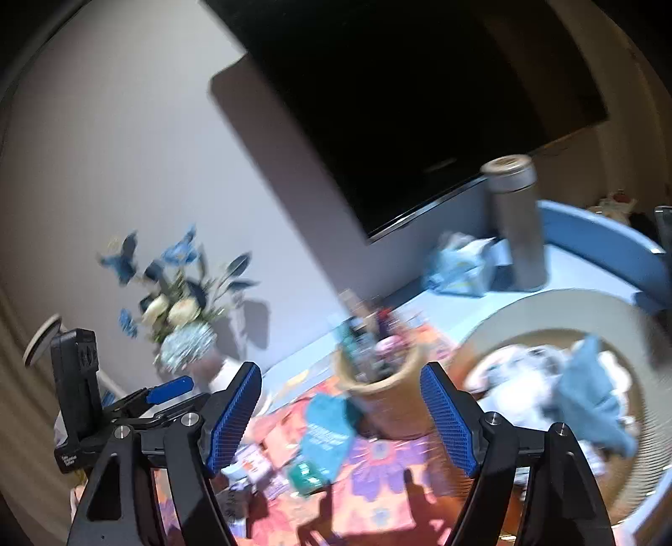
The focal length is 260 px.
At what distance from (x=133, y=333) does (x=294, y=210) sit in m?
0.387

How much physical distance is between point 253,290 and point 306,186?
0.219m

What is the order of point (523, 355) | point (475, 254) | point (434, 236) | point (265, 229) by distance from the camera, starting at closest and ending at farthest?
1. point (523, 355)
2. point (475, 254)
3. point (265, 229)
4. point (434, 236)

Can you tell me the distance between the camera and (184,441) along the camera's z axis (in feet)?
0.190

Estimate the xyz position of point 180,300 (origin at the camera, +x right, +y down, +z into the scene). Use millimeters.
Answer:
(-255, 5, 357)

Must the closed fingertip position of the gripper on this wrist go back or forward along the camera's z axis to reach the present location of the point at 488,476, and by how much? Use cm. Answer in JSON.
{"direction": "back", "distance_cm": 8.3}

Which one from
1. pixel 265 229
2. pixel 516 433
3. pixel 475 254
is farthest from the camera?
pixel 265 229

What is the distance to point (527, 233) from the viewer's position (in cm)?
28.1

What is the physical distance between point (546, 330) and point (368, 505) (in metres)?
0.302

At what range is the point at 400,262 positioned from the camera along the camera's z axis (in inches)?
20.06

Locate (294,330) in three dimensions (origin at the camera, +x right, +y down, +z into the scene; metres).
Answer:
(-0.096, 0.069, 0.535)

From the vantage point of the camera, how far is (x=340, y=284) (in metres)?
0.508

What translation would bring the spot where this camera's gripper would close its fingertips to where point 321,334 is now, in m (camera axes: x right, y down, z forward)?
(-0.041, 0.043, 0.421)

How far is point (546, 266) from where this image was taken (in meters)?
0.304

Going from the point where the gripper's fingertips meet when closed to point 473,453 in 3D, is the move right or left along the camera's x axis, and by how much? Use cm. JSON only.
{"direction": "right", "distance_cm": 3.8}

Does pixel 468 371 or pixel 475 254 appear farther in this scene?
pixel 475 254

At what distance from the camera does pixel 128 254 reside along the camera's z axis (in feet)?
1.069

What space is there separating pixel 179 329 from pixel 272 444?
8.79 inches

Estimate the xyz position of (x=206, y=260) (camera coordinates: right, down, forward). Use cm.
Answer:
(-24.9, -6.9, 43.6)

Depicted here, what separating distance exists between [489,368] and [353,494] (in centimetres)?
20.7

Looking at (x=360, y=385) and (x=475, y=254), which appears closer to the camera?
(x=360, y=385)

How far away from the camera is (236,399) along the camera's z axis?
3.30 inches

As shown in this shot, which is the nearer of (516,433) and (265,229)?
(516,433)

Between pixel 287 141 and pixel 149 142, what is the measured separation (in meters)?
0.270

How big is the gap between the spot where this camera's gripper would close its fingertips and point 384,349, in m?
0.109

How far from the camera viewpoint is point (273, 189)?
40.8 cm

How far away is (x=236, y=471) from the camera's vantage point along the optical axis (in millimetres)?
294
